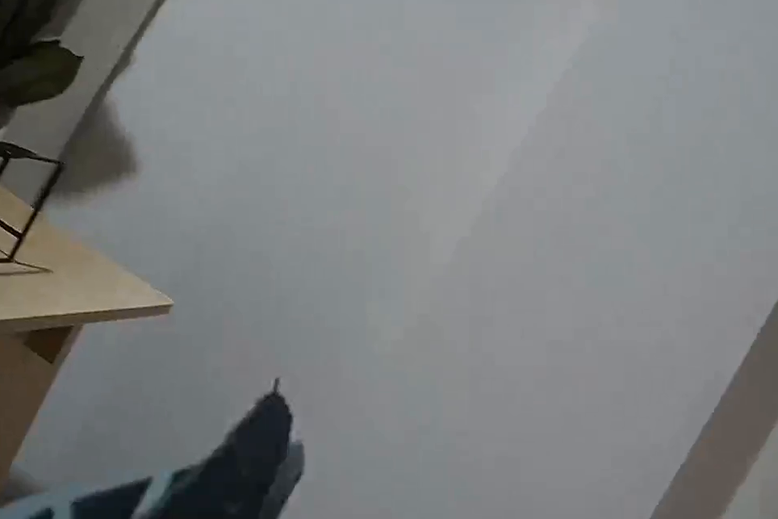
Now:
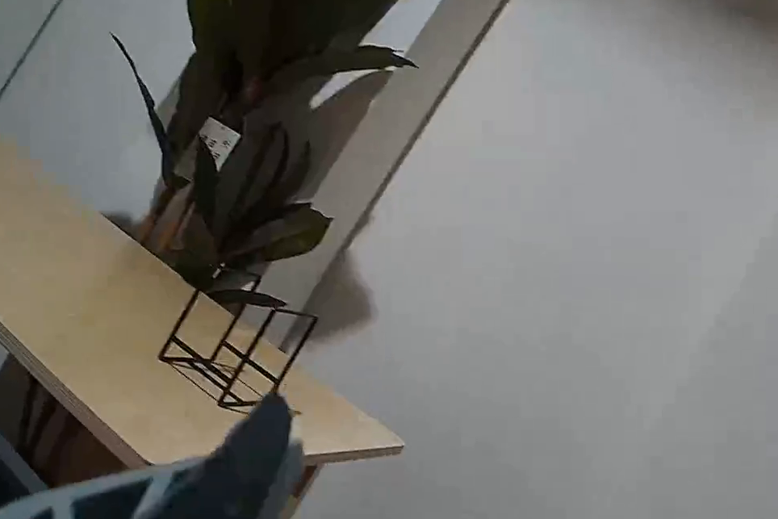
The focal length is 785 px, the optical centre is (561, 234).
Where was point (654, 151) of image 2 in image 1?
out of view
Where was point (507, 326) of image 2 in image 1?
[285, 179]
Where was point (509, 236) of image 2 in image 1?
[287, 82]
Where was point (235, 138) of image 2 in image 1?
out of view
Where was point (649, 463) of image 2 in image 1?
[434, 315]
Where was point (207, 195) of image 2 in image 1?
out of view
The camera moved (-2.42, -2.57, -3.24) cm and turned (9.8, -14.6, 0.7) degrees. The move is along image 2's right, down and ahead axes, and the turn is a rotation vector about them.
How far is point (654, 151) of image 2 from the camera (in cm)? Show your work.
Match in image 1: out of view, so can't triangulate
Depth ~ 159.5 cm
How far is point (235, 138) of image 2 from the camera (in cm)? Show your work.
Match in image 1: out of view, so can't triangulate
Depth ~ 149.0 cm
